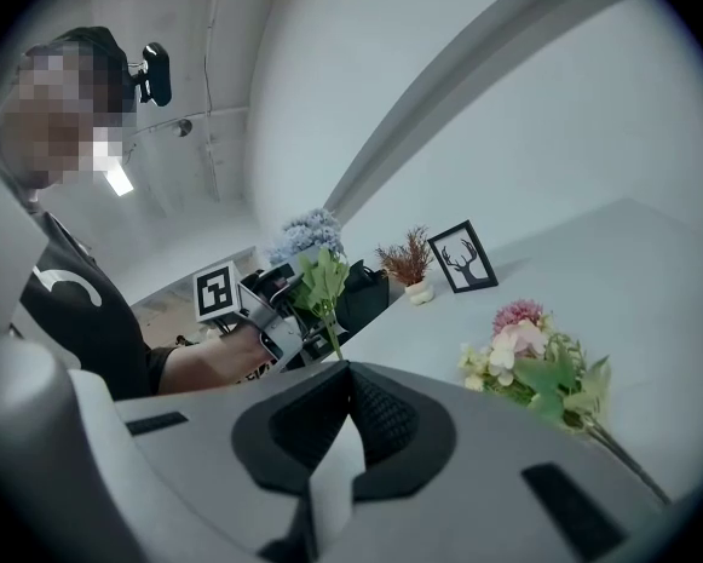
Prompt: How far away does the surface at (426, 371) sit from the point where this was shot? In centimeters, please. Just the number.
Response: 32.0

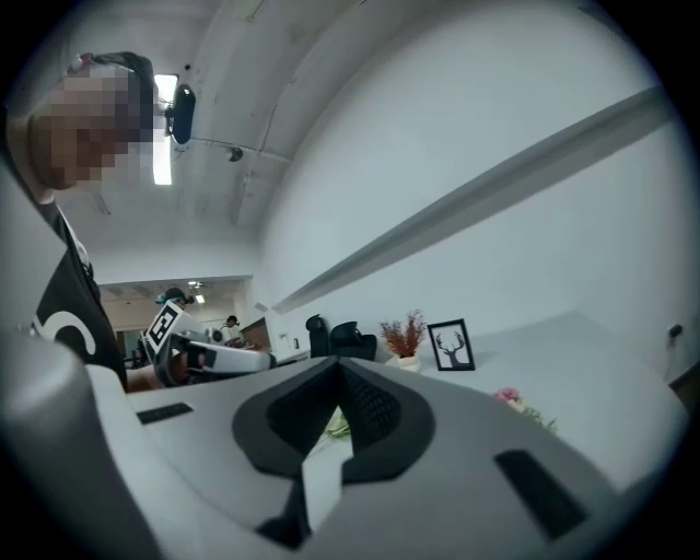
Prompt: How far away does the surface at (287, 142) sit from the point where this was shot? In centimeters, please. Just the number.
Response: 155.5

